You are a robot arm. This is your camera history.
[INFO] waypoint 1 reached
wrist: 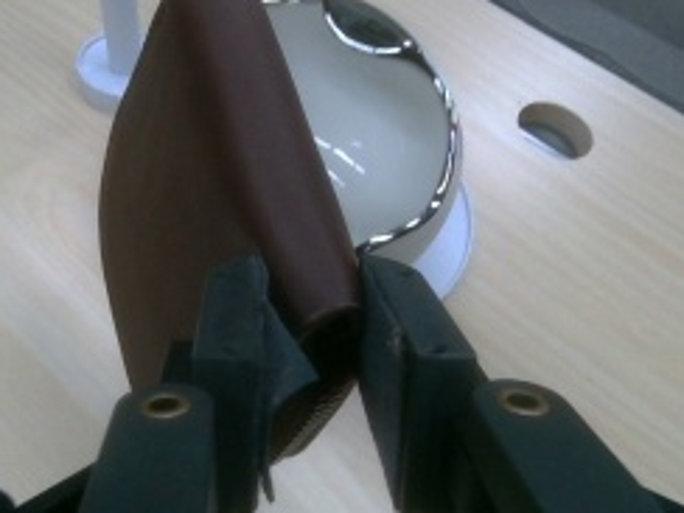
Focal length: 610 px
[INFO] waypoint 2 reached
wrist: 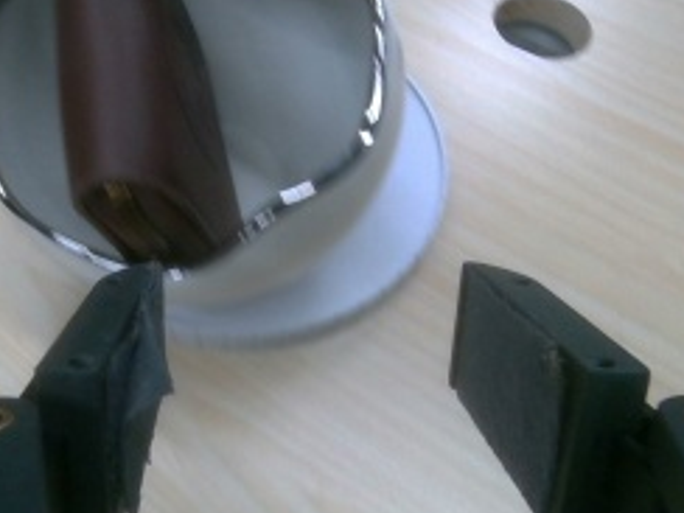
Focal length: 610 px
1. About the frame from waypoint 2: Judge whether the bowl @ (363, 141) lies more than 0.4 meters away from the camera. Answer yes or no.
No.
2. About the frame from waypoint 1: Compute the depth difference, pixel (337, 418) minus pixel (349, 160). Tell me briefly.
0.042 meters farther.
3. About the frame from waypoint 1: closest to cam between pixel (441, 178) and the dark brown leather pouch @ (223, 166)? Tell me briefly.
The dark brown leather pouch @ (223, 166), it seems.
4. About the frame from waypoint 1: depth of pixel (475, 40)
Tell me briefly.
Looks like 0.450 meters.
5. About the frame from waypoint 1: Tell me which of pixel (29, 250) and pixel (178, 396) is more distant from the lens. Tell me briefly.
Pixel (29, 250), by depth.
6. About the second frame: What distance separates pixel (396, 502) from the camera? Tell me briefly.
Looks like 0.208 meters.
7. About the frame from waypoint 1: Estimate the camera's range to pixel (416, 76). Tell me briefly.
I'd say 0.247 meters.
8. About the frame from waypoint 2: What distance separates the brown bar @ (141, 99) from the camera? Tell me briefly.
It's roughly 0.143 meters from the lens.
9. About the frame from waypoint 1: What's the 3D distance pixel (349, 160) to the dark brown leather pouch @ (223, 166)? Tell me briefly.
About 0.129 meters, straight-line.
